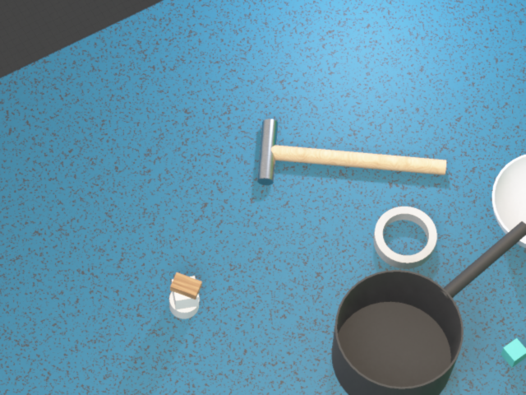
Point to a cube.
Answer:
(514, 352)

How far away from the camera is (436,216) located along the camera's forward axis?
376.8cm

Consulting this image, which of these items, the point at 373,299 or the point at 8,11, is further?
the point at 8,11

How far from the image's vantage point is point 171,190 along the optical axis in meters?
3.767

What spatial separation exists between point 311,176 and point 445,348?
1.216 feet

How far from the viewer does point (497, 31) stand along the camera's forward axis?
3.931 meters

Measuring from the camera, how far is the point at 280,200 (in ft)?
12.362

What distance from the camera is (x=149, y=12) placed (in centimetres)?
391.4

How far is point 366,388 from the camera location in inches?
139.54

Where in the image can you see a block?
[186,285]

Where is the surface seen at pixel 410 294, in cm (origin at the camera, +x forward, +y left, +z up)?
(365.7, -23.5, -15.4)

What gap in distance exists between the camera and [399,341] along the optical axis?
366.2 centimetres

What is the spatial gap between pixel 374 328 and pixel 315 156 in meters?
0.312

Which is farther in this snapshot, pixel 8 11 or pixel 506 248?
pixel 8 11

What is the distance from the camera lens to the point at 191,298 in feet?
11.850

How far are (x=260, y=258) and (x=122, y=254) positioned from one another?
8.81 inches

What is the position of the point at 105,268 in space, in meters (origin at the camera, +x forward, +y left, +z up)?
(3.699, 0.254, -0.115)

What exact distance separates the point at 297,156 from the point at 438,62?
0.313 m

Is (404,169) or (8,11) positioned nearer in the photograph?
(404,169)
